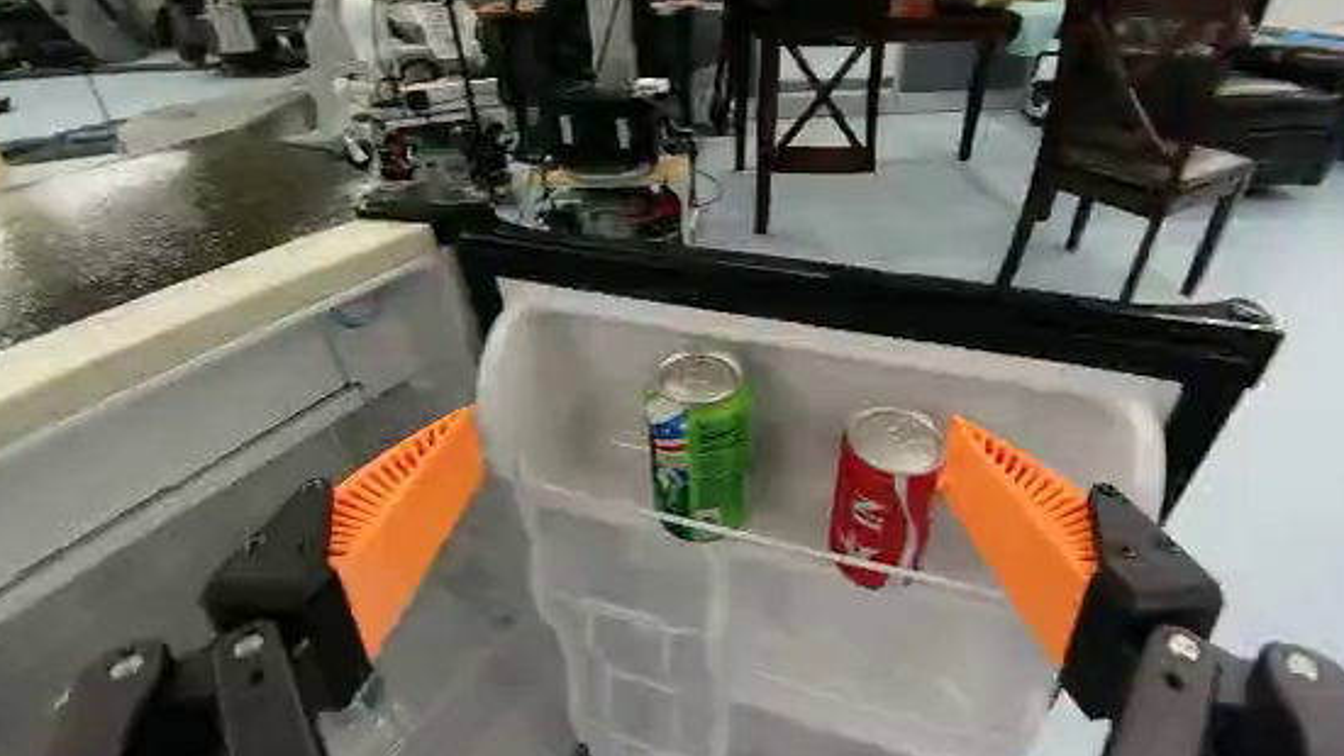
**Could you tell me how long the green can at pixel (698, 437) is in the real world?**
4.1 inches

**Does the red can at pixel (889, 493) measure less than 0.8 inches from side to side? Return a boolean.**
false

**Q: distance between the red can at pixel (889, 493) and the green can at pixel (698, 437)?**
4.2 inches

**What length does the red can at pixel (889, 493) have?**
4.2 inches

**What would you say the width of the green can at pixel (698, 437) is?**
2.3 inches

